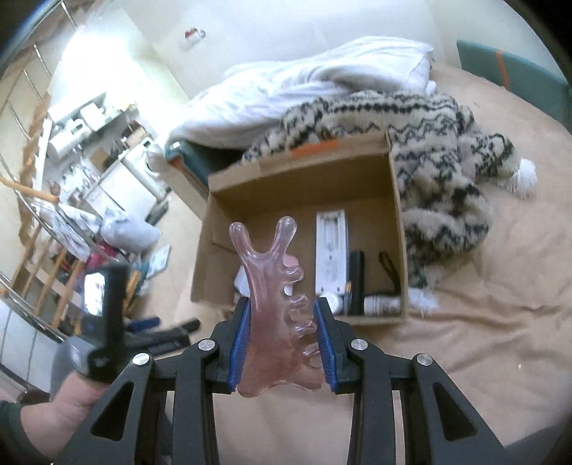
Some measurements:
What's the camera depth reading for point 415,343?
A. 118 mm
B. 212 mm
B. 212 mm
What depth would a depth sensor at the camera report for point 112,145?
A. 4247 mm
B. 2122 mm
B. 2122 mm
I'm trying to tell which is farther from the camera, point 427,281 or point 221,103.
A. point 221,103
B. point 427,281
A. point 221,103
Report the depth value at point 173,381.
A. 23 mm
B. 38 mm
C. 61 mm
C. 61 mm
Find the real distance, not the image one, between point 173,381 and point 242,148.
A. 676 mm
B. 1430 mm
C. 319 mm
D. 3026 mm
A. 676 mm
